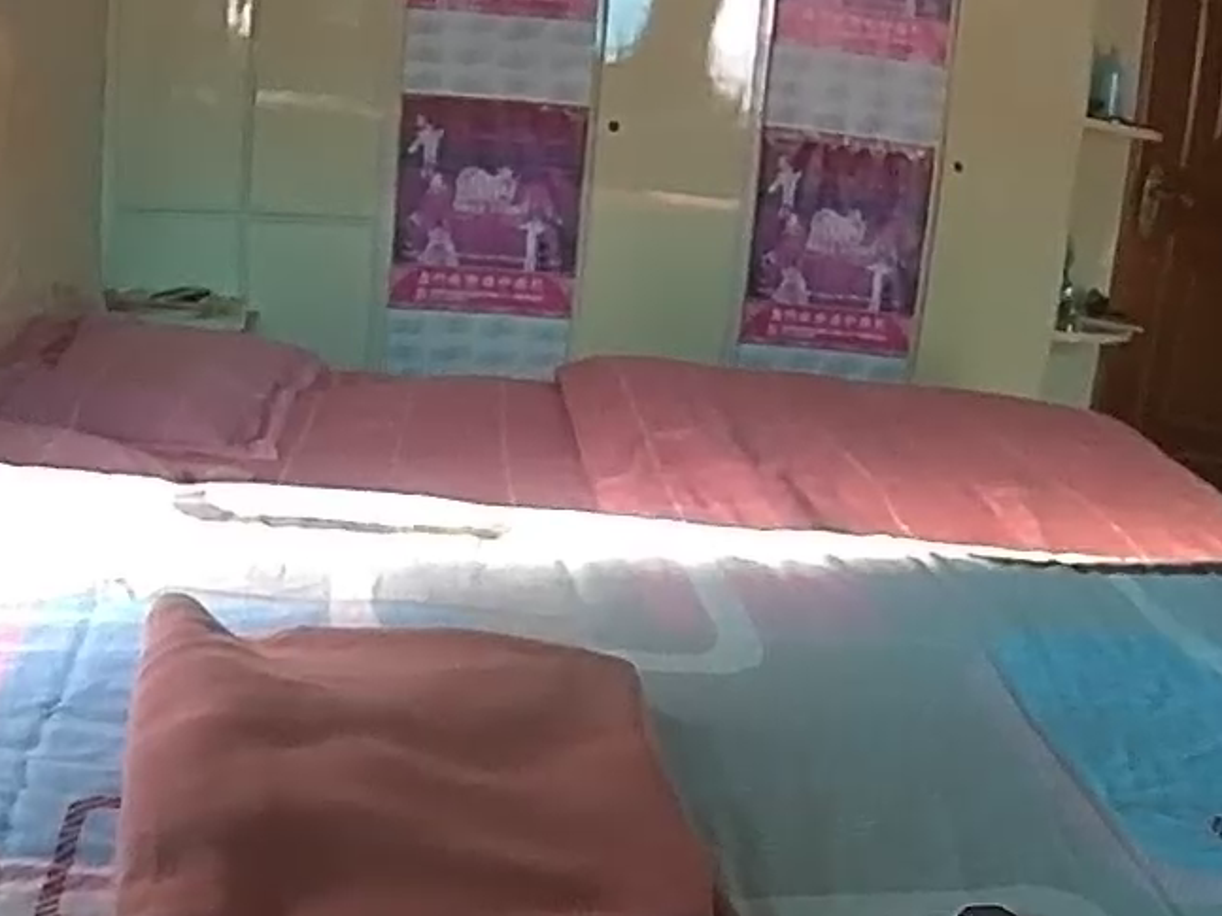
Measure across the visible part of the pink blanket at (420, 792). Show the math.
Physical size ≈ 24.7 cm
Opposite edges: (123, 792), (671, 792)
Apparent size = 671 − 123 = 548 px
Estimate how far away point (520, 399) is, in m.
2.25
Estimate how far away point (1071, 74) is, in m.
2.74
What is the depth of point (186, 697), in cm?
64.6
